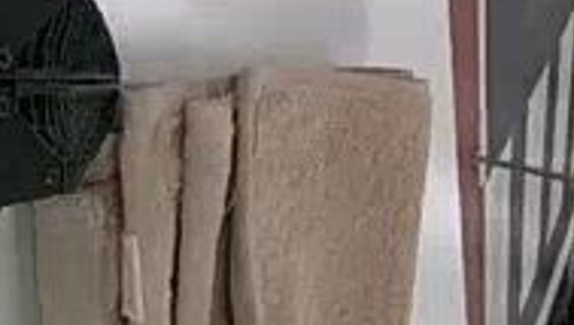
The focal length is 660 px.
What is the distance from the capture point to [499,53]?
369.7cm

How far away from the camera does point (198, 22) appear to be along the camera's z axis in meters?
0.270

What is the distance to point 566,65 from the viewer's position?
5381mm

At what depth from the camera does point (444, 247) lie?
596mm

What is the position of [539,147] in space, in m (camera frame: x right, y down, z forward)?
(2.017, -0.120, 5.143)

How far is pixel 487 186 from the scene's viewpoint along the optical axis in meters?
4.000

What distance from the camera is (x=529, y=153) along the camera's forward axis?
4899 mm

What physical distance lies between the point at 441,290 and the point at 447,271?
17mm

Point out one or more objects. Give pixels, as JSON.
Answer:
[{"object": "towel", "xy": [326, 235]}]

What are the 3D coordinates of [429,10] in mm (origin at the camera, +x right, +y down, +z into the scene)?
(101, -107, 450)

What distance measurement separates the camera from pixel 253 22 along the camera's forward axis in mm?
297

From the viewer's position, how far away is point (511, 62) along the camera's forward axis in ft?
13.081
